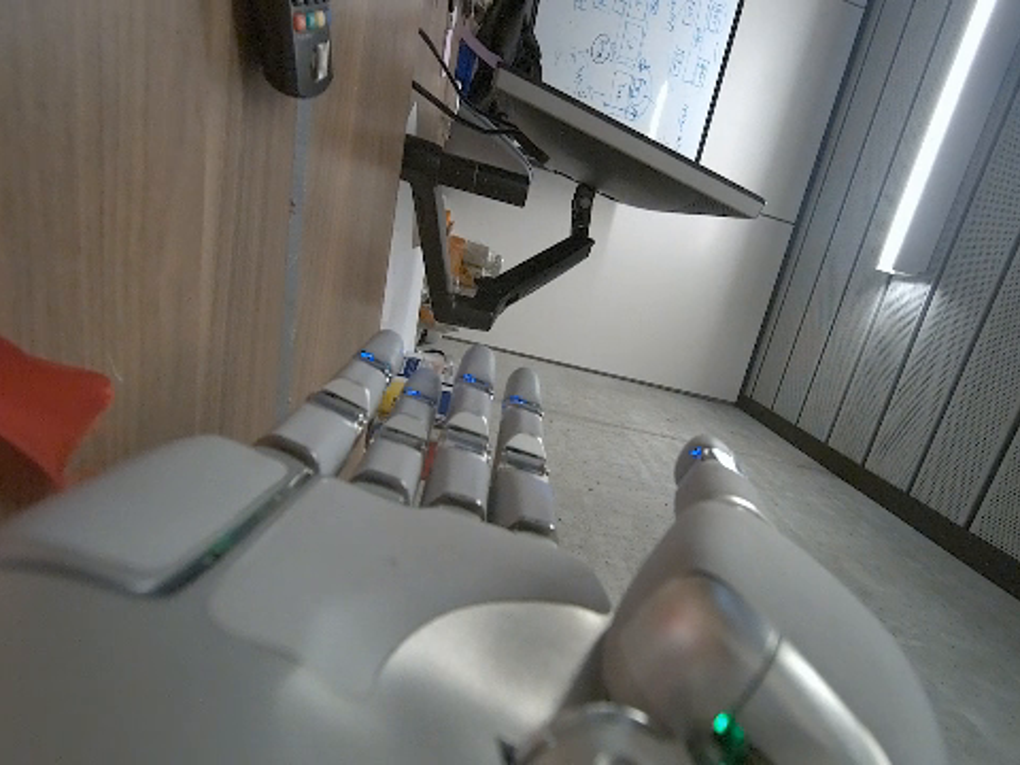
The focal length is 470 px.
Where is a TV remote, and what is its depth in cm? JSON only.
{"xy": [292, 43], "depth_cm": 19.1}
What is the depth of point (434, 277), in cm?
69.6
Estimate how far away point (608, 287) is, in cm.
227.8
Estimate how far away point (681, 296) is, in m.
2.326
